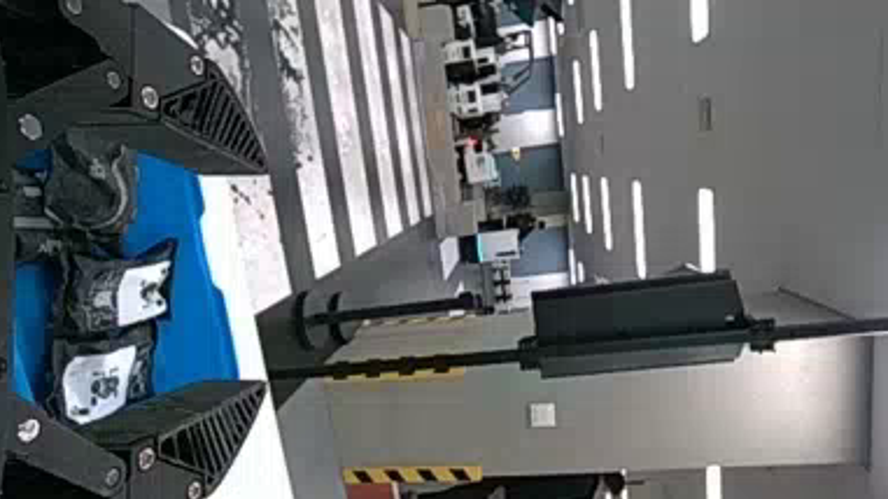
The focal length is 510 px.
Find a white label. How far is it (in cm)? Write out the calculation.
Position in the image: (96, 374)
Endpoints: (64, 393), (128, 380)
Apparent span = sqrt((128 - 64)^2 + (393 - 380)^2) = 65 px
Real span ≈ 5.2 cm
Distance = focal length * real span / apparent span = 510 * 5.2 / 65 = 40.8 cm
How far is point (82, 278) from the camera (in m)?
0.42
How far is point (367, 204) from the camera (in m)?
3.94
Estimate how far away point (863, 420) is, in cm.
239.4
